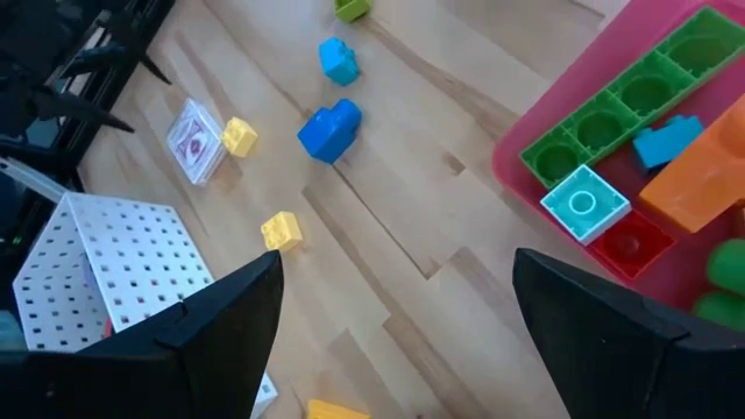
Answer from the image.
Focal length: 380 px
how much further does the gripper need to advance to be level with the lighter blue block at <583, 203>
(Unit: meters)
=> 0.102 m
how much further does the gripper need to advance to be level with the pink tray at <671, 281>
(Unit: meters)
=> 0.104 m
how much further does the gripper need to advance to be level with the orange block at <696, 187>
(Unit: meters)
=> 0.079 m
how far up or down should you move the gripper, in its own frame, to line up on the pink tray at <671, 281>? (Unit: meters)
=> Down: 0.067 m
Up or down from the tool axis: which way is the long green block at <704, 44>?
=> Up
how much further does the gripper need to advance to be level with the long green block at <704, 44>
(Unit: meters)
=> 0.138 m
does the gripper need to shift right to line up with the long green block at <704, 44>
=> Yes
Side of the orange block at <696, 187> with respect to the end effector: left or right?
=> Right
